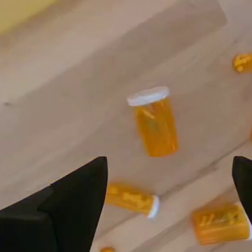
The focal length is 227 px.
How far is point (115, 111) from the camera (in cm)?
25.9
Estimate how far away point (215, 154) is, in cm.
29.2
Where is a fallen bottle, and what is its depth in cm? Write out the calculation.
Position in the image: (154, 123)
Edges: (138, 128), (173, 116)
Size in pixels = sqrt((173 - 138)^2 + (128 - 116)^2) = 37 px
Real size: about 3.9 cm
Depth = focal length * real size / size in pixels = 227 * 3.9 / 37 = 23.9 cm
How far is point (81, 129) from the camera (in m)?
0.257
